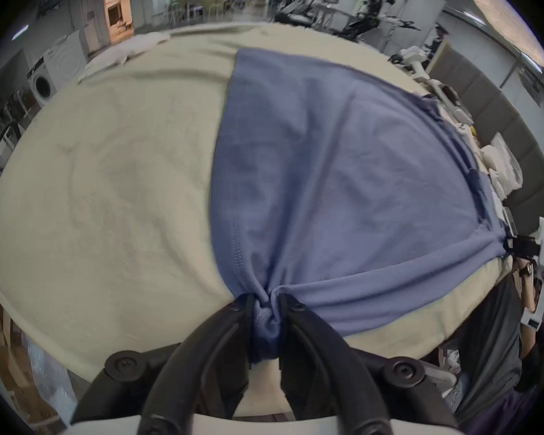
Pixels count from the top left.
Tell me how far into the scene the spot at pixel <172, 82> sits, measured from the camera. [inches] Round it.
The spot at pixel <172, 82> sits about 8 inches away.
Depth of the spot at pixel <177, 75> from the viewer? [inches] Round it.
Roughly 8 inches from the viewpoint.
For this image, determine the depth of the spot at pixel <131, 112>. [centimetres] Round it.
It's roughly 17 centimetres from the lens.
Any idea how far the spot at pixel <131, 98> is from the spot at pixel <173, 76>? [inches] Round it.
Just about 3 inches.
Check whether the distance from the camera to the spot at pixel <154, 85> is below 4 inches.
No.
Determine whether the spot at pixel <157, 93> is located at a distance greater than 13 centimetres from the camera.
Yes.
